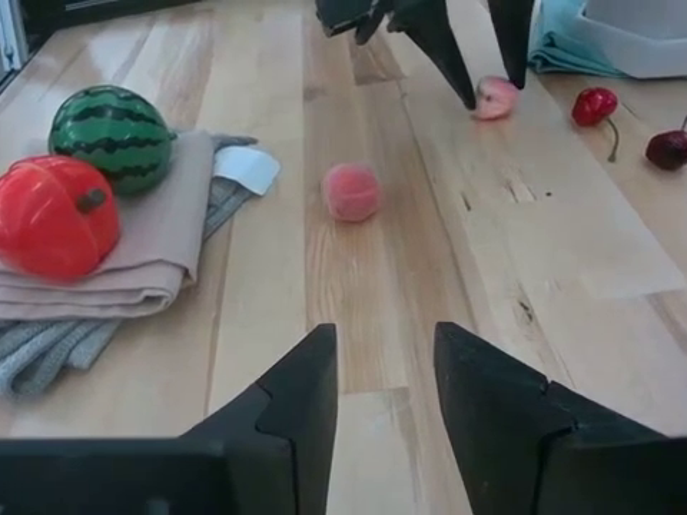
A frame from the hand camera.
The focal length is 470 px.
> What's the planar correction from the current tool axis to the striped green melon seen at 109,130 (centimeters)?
13.0 to the left and 3.5 up
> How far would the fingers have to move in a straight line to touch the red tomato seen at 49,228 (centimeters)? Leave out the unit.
17.3
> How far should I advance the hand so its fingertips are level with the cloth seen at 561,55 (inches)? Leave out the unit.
10.6
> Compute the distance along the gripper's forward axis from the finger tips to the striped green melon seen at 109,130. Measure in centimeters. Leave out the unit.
14.8
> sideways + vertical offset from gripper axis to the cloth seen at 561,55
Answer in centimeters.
14.7 to the right and 7.8 up
